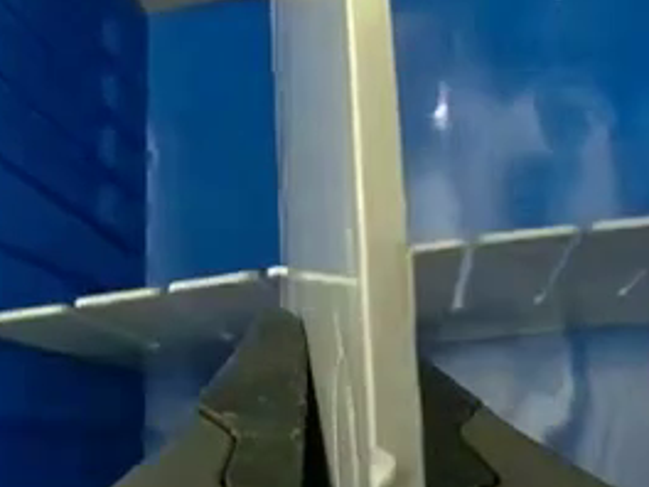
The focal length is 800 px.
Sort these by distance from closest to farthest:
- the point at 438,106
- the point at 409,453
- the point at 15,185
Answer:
the point at 409,453 < the point at 15,185 < the point at 438,106

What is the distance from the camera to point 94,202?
0.366 meters

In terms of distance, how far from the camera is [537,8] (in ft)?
1.419

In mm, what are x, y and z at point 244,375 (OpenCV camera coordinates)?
(-8, 13, 80)

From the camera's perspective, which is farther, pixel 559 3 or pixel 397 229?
pixel 559 3

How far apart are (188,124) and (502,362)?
0.201 meters

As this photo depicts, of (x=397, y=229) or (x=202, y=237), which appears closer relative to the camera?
(x=397, y=229)

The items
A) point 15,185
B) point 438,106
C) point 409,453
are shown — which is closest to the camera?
point 409,453

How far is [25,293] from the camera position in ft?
0.990

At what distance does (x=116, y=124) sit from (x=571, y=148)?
0.229 m

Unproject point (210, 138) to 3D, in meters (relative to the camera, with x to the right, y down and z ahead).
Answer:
(-0.062, -0.056, 0.419)

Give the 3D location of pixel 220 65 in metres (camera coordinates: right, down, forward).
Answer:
(-0.058, -0.098, 0.429)

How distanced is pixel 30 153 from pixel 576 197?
26.0 cm

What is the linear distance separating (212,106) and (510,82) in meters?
0.157

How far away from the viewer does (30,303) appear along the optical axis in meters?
0.303

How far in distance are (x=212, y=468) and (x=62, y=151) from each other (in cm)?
30.4

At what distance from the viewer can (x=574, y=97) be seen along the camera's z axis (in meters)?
0.419

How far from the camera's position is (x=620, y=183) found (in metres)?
0.405

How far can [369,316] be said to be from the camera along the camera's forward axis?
63 mm

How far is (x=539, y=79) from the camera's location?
0.423 m

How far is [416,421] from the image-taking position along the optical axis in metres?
0.063

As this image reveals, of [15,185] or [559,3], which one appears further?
[559,3]

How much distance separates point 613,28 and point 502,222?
0.121 metres
